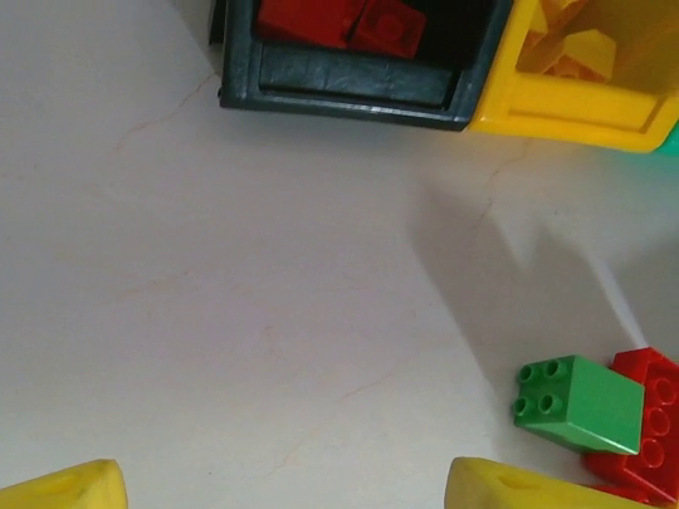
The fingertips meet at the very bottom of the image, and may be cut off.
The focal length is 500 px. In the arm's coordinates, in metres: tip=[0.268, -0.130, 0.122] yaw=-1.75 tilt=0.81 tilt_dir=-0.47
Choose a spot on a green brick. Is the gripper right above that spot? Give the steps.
Green brick: at (576, 402)
Going straight down, the gripper lands at: (205, 473)
Offset right in the picture ≈ 0.151 m
Offset up in the picture ≈ 0.027 m
Picture right, in the arm's axes = (cos(yaw), sin(yaw)) = (cos(-1.75), sin(-1.75)) = (-0.178, -0.984)
Picture up, in the arm's axes = (-sin(yaw), cos(yaw)) = (0.984, -0.178)
Move = offset right × picture right + offset up × picture up = 0.151 × (-0.178, -0.984) + 0.027 × (0.984, -0.178) = (0.000, -0.153) m
Target = tip + move = (0.268, -0.130) + (0.000, -0.153) = (0.268, -0.283) m
Length of the move = √(0.000² + (-0.153)²) = 0.153 m
Lined up (within 0.02 m)? 0.153 ≥ 0.02, so no
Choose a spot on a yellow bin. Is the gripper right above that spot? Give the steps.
Yellow bin: at (626, 112)
Going straight down, the gripper lands at: (205, 473)
Offset right in the picture ≈ 0.203 m
Offset up in the picture ≈ 0.175 m
Picture right, in the arm's axes = (cos(yaw), sin(yaw)) = (cos(-1.75), sin(-1.75)) = (-0.178, -0.984)
Picture up, in the arm's axes = (-sin(yaw), cos(yaw)) = (0.984, -0.178)
Move = offset right × picture right + offset up × picture up = 0.203 × (-0.178, -0.984) + 0.175 × (0.984, -0.178) = (0.136, -0.231) m
Target = tip + move = (0.268, -0.130) + (0.136, -0.231) = (0.404, -0.361) m
Length of the move = √(0.136² + (-0.231)²) = 0.268 m
Lined up (within 0.02 m)? 0.268 ≥ 0.02, so no
